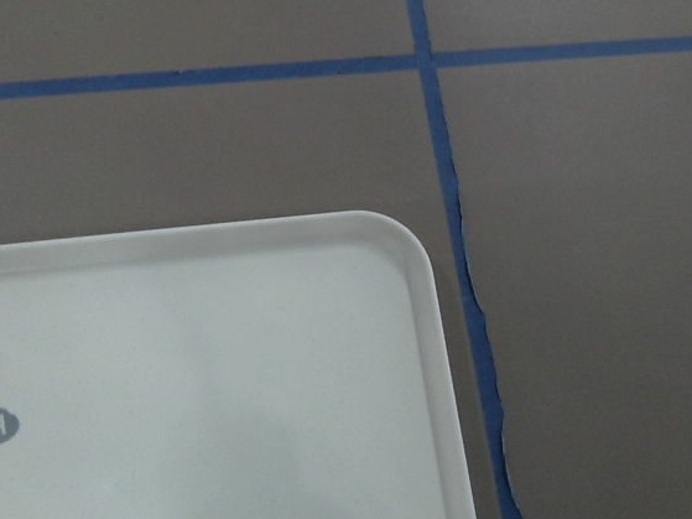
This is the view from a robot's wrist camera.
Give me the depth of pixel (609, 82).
Approx. 32.1 cm.

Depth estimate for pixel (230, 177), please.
Approx. 29.5 cm.

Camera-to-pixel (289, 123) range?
Approx. 30.6 cm.

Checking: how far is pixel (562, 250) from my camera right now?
Approx. 29.0 cm.

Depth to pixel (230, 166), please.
Approx. 29.7 cm.

